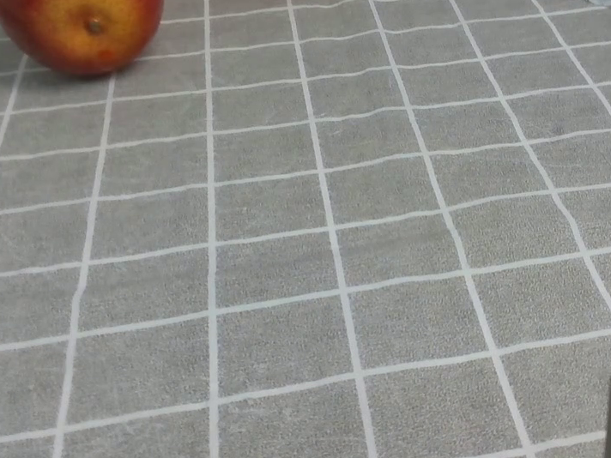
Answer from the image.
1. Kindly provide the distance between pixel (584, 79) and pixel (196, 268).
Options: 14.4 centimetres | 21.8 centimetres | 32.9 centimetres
21.8 centimetres
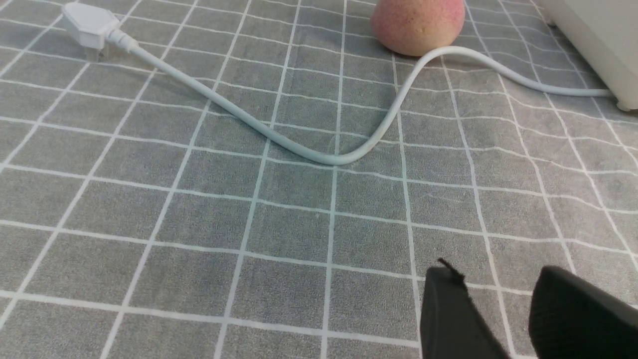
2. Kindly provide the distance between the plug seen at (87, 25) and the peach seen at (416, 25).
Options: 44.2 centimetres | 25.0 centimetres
25.0 centimetres
